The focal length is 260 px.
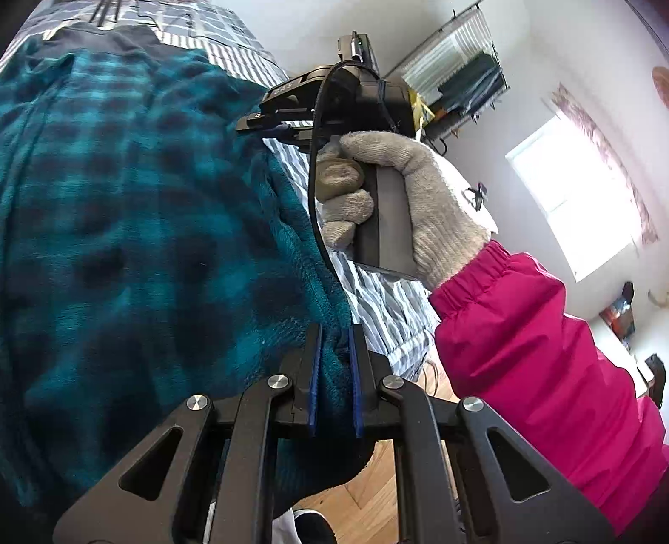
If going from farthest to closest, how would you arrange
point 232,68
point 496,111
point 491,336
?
point 496,111 → point 232,68 → point 491,336

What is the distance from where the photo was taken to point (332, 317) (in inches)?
4.86

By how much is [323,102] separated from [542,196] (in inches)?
146.55

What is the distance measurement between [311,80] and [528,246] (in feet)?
11.937

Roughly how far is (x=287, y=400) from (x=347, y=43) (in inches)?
9.46

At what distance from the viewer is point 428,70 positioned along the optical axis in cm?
157.5

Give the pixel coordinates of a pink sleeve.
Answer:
(524,358)

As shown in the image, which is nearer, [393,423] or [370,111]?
[393,423]

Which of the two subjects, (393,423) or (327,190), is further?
(327,190)

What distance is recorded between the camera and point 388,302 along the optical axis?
34.2 centimetres

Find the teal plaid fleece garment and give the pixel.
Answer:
[133,234]

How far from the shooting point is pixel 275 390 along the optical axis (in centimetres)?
7.5

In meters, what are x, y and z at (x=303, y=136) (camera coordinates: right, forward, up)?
(-0.030, 0.221, 0.127)

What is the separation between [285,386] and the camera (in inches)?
3.02

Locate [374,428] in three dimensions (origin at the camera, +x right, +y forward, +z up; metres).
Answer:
(0.012, 0.066, -0.046)

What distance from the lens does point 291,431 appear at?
2.64 inches

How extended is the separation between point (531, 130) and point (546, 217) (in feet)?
3.798

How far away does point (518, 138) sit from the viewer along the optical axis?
2370mm

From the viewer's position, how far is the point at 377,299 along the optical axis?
330 mm
